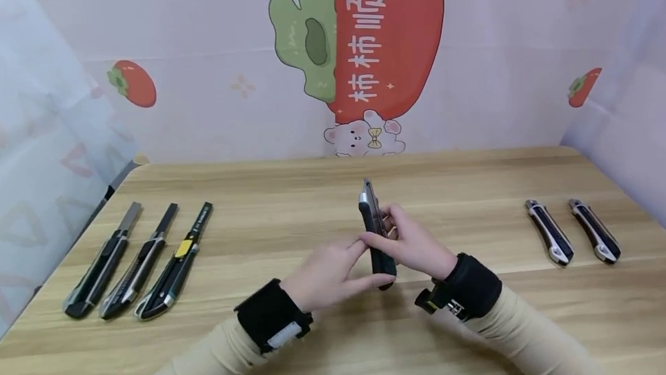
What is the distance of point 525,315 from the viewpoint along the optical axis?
312 millimetres

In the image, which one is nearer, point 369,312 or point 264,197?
point 369,312

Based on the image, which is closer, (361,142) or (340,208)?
(340,208)

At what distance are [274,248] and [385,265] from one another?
220 mm

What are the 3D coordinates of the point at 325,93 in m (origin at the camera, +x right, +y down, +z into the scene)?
(-0.013, -0.196, 0.614)

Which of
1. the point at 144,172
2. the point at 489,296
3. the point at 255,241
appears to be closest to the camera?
the point at 489,296

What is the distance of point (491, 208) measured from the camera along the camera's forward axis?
56.9cm

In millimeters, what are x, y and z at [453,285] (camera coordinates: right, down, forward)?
(123, 110, 319)

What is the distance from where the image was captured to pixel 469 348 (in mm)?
390

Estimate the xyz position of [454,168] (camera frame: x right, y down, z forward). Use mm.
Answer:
(271, -47, 698)

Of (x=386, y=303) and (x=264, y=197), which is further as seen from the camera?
(x=264, y=197)

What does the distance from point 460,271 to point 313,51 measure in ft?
1.50

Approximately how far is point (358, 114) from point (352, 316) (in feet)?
1.40

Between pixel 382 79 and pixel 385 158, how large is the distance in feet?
0.61

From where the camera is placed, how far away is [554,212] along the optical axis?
549mm

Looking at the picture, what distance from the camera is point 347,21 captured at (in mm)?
552

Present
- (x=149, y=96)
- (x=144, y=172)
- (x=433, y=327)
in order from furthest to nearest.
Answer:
(x=144, y=172) > (x=149, y=96) > (x=433, y=327)

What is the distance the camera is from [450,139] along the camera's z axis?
2.283ft

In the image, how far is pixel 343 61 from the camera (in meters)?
0.60

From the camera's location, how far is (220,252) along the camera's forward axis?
0.55 metres

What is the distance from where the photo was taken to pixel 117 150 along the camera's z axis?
2.597 ft

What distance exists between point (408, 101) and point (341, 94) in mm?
134

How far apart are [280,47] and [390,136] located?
28.8 centimetres
